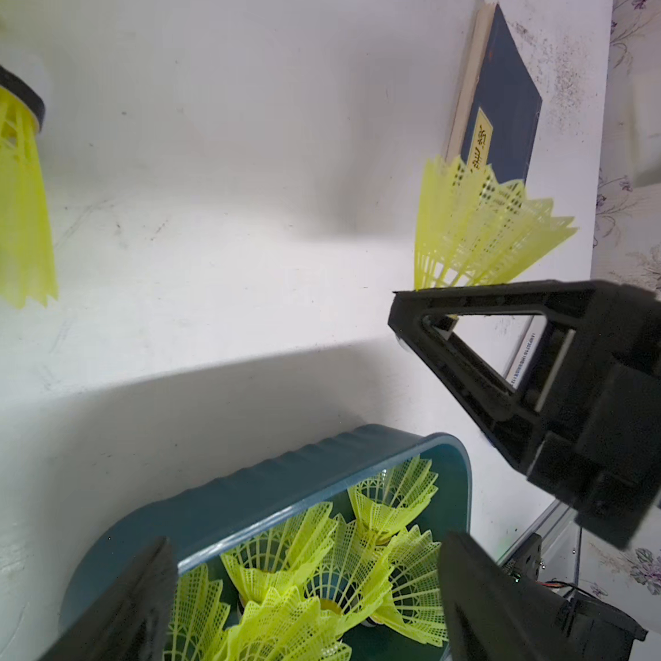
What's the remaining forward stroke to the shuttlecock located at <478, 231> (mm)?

~106 mm.

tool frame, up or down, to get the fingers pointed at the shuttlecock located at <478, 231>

Up.

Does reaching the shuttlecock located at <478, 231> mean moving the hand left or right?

Right.

